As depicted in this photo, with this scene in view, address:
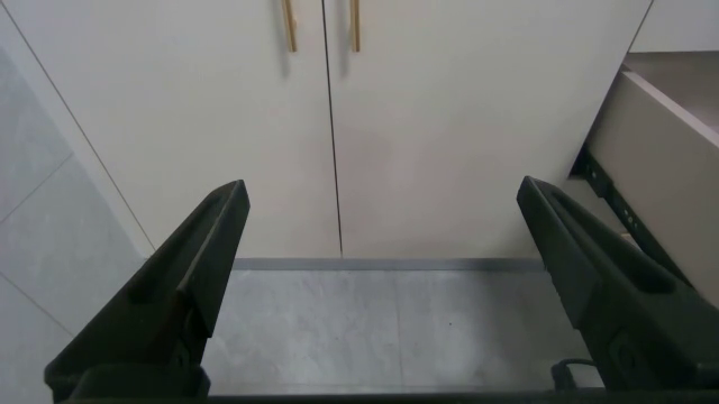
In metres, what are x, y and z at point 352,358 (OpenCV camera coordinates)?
(-0.011, 0.300, 0.725)

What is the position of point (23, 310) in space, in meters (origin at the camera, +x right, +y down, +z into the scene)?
(-0.489, 0.150, 0.529)

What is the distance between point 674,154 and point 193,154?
0.664 metres

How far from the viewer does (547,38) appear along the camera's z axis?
46.6 cm

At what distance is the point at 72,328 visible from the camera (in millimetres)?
614

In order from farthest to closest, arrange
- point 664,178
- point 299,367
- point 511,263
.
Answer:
1. point 511,263
2. point 299,367
3. point 664,178

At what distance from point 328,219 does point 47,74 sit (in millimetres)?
477

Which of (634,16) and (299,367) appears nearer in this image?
(634,16)

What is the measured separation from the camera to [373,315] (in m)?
0.793

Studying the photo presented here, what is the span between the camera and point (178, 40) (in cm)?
47.5

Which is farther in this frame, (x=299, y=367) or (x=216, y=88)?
(x=299, y=367)

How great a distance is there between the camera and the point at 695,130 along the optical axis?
39.4cm

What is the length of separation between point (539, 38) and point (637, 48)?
0.438ft

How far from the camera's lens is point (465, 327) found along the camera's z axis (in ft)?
2.531

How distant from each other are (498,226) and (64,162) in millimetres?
763

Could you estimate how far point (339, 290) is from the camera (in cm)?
83.9

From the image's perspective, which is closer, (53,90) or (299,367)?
(53,90)

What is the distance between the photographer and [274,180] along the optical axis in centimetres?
63.5

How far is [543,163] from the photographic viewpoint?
0.603 m

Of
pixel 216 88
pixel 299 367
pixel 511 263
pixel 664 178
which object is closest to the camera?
pixel 664 178

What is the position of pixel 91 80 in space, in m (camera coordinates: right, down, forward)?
(-0.379, -0.182, 0.515)

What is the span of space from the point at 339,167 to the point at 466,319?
0.440 metres

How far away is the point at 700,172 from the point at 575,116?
190 millimetres
